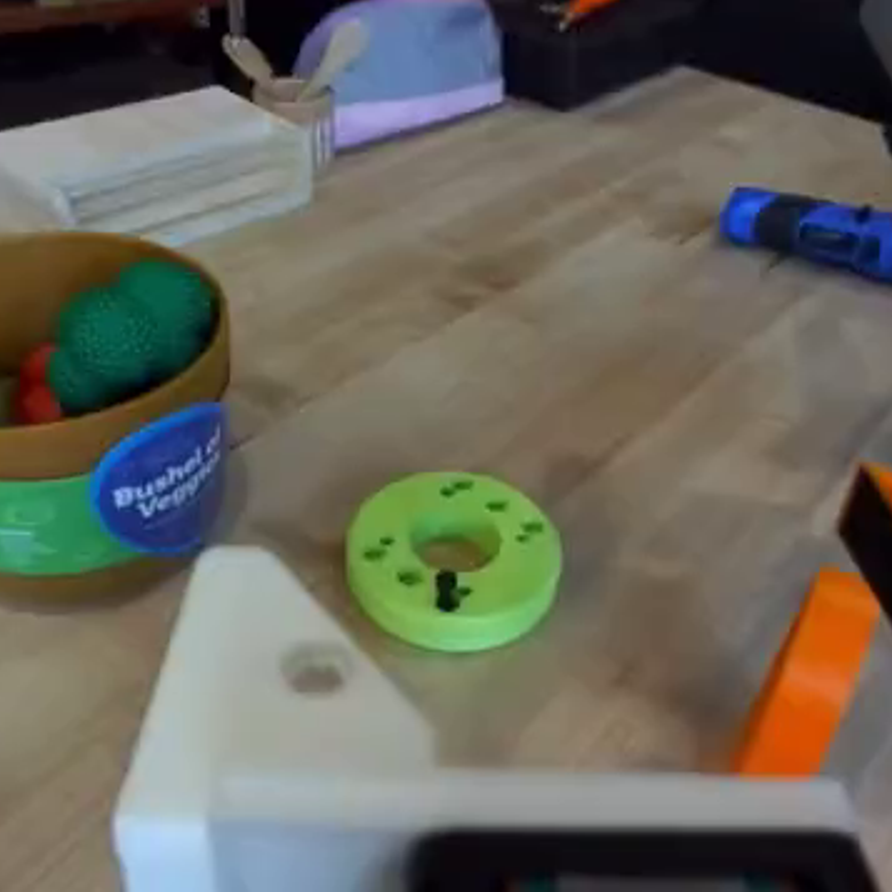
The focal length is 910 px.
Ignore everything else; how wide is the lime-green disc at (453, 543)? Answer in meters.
0.088 m
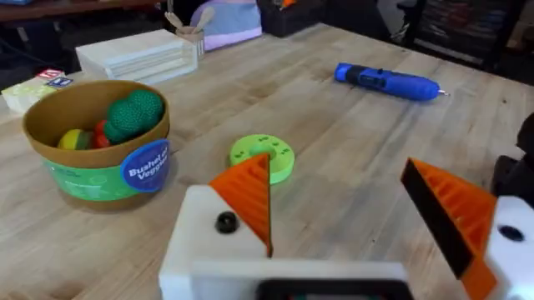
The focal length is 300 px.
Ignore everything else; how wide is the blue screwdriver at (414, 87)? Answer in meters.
0.045 m
